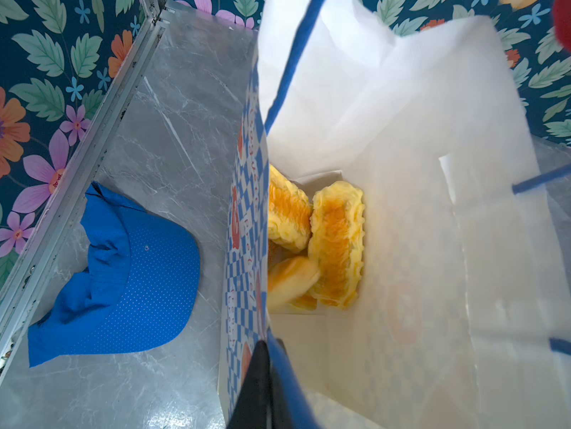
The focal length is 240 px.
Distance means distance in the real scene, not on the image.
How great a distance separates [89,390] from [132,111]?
37.3cm

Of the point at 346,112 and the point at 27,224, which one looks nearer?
the point at 346,112

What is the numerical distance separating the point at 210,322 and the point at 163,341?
60mm

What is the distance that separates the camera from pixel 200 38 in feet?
1.503

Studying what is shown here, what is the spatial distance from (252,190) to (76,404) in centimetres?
36.1

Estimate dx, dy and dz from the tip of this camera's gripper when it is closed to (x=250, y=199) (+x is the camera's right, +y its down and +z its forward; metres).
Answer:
(-0.009, -0.057, 0.004)

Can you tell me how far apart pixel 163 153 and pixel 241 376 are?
351 mm

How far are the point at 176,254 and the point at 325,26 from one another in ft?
0.954

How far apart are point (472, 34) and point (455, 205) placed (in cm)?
9.0

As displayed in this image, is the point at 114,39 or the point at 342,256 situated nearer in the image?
the point at 342,256

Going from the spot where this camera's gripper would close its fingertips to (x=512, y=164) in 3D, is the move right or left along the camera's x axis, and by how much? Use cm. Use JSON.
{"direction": "right", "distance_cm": 12.6}

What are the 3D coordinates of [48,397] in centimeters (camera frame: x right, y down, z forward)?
(-27.7, 19.9, 26.1)

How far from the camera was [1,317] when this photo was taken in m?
0.296

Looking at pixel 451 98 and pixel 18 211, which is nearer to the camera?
pixel 451 98

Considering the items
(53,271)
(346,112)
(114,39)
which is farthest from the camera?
(114,39)

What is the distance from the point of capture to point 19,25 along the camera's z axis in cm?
26.9

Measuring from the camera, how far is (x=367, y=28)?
0.128 m

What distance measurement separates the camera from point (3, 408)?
0.249 metres

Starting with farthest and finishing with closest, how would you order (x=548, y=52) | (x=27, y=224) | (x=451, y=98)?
(x=548, y=52), (x=27, y=224), (x=451, y=98)

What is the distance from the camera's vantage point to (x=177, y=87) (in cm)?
41.5

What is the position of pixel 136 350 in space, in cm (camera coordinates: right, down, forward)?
(-18.6, 15.7, 28.6)

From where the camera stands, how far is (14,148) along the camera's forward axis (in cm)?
29.4

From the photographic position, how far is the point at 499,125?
5.36 inches

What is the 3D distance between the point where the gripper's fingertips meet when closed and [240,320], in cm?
3.7

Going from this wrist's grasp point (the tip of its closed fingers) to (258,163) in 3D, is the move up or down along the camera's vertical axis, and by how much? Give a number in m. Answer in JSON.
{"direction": "up", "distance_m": 0.069}

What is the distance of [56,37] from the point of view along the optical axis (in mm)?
317

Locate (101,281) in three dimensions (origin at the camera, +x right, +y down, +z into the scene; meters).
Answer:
(-0.216, 0.073, 0.268)
